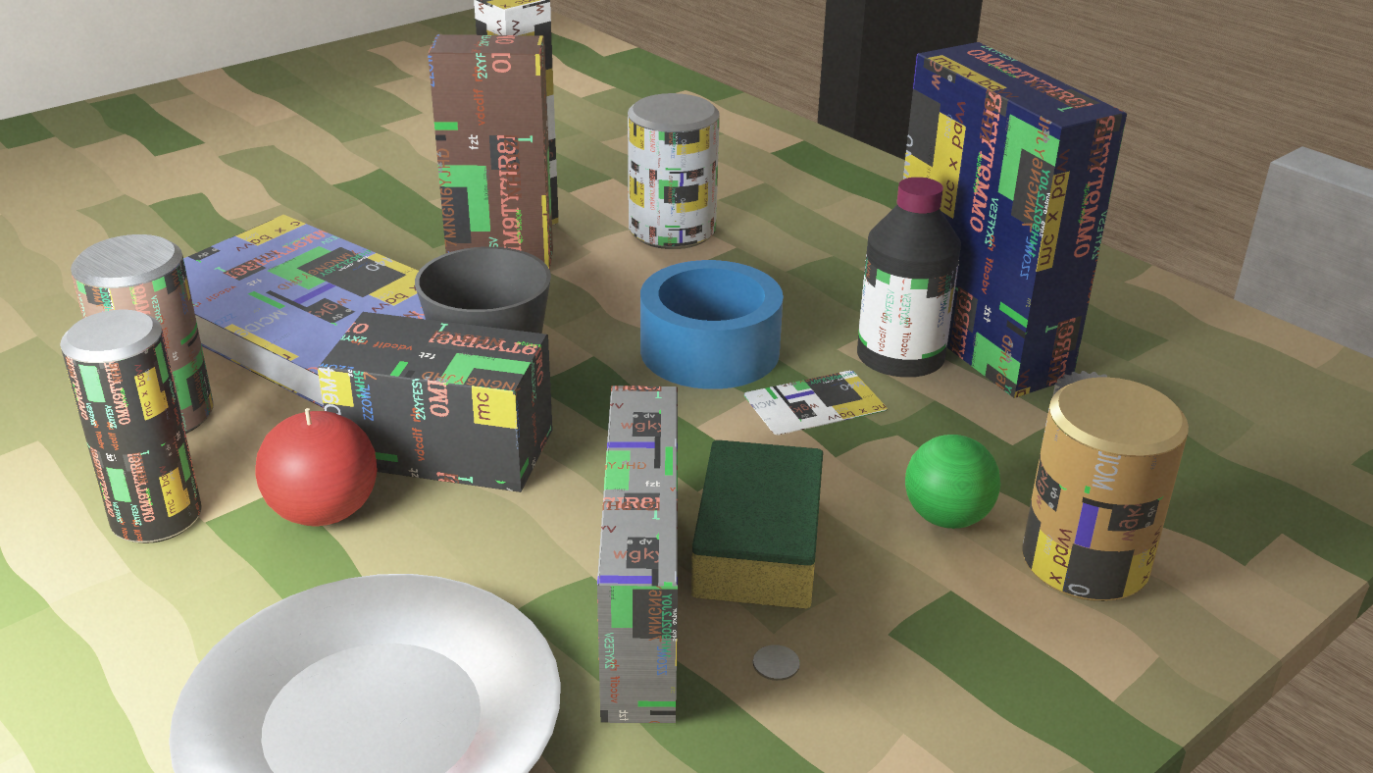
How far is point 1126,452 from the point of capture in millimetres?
727

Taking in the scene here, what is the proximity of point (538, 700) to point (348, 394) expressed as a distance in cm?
25.4

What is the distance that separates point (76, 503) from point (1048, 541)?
58.5cm

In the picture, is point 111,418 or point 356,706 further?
point 111,418

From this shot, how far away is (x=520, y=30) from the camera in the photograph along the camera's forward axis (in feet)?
3.49

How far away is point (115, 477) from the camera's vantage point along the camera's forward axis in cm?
78.6

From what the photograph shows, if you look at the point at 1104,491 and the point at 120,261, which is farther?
the point at 120,261

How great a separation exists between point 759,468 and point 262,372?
1.235 ft

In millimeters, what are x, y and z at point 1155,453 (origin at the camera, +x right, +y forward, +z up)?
(248, 728, -36)

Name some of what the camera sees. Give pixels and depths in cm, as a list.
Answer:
- bottle (909,284): 94.2 cm
- box (1015,205): 90.7 cm

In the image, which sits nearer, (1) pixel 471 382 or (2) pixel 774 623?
(2) pixel 774 623

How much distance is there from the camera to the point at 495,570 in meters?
0.80

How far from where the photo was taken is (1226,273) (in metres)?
2.80

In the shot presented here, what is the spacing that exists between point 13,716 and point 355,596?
0.18 metres

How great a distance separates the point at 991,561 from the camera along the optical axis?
815mm

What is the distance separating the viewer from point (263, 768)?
0.67 m

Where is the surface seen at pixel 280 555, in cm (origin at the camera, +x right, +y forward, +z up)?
(-23.8, 80.9, -9.9)

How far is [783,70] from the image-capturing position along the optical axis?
3736 mm
